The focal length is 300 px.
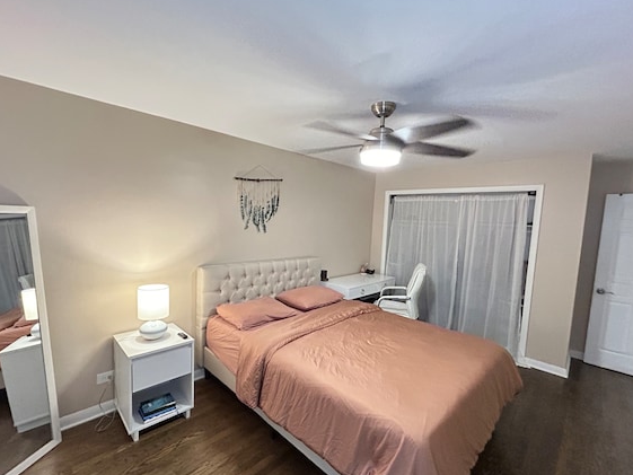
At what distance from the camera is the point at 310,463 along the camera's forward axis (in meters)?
2.04

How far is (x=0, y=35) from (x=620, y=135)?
4212 mm

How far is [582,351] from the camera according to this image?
154 inches

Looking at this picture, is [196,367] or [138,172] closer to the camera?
[138,172]

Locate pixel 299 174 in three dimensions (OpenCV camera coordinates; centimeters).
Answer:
(-22, -78, 377)

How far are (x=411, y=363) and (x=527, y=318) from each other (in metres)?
2.44

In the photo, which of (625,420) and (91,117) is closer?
(91,117)

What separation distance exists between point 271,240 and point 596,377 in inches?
157

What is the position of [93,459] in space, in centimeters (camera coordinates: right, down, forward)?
(-150, 149, 192)

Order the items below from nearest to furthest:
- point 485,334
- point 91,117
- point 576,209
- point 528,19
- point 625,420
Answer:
point 528,19
point 91,117
point 625,420
point 576,209
point 485,334

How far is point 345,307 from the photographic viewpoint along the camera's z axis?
3.22m

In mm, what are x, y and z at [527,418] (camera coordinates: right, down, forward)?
(1833, 1578, 2673)

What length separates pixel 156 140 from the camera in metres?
2.52

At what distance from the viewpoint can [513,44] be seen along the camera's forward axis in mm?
1380

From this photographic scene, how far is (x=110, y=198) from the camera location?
231cm

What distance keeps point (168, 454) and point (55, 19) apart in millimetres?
2548

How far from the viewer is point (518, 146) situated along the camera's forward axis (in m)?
3.08

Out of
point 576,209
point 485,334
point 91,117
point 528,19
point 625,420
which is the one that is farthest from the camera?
point 485,334

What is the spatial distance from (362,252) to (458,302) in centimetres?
155

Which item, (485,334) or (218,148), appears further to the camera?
(485,334)

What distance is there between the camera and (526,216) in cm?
364

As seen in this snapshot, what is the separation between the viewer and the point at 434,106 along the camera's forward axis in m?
2.10

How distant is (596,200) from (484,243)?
134cm
